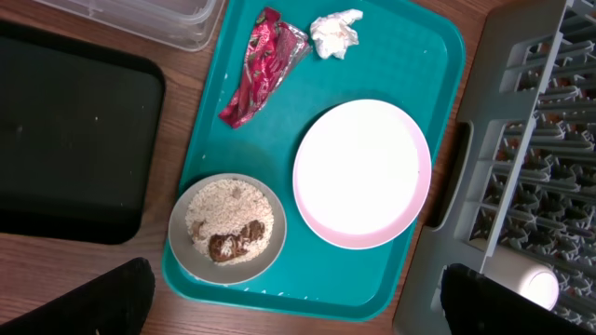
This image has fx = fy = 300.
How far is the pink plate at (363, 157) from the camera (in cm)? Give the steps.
Real size ≈ 18.9 cm
Opposite edges: (362, 100), (362, 248)
Size in pixels = 248 − 100 = 148 px
Distance = focal length × real size ÷ size in pixels = 300 × 18.9 ÷ 148 = 38.3 cm
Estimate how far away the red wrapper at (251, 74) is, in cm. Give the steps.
Real size ≈ 12.5 cm
Opposite edges: (220, 116), (290, 25)
Size in pixels = √((290 − 220)² + (116 − 25)²) = 115 px
Distance = focal length × real size ÷ size in pixels = 300 × 12.5 ÷ 115 = 32.6 cm
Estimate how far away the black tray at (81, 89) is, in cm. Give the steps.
Real size ≈ 20.0 cm
Opposite edges: (62, 237), (83, 42)
Size in pixels = √((83 − 62)² + (237 − 42)²) = 196 px
Distance = focal length × real size ÷ size in pixels = 300 × 20.0 ÷ 196 = 30.6 cm
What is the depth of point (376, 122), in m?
0.382
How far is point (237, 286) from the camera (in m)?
0.371
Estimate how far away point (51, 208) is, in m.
0.313
